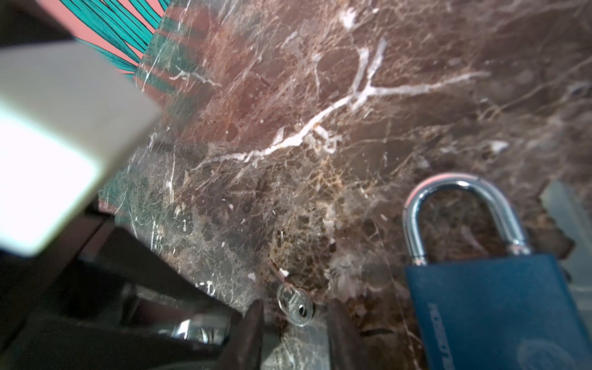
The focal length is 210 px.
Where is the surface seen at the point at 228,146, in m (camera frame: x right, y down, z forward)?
(-0.057, -0.036, 0.181)

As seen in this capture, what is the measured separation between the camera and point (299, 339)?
110mm

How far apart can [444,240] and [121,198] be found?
49.8 centimetres

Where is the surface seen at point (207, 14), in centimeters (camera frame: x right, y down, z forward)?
(-10.6, -20.3, 25.3)

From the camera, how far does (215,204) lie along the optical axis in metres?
0.18

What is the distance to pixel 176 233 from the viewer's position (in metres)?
0.22

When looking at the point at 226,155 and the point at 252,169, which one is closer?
the point at 252,169

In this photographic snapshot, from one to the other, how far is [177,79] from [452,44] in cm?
31.6

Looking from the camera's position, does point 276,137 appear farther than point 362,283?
Yes

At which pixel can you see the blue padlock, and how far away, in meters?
(496,314), 0.058 meters

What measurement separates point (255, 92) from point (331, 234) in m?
0.12

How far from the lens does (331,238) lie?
107 mm

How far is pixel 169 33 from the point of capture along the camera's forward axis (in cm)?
34.4

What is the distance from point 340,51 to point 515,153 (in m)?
0.09

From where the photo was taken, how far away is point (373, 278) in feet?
0.30

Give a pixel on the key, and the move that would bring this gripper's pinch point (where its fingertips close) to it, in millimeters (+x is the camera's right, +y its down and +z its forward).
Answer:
(296,309), offset (3, 10, 19)

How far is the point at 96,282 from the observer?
0.08 m

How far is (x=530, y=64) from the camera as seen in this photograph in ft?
0.23
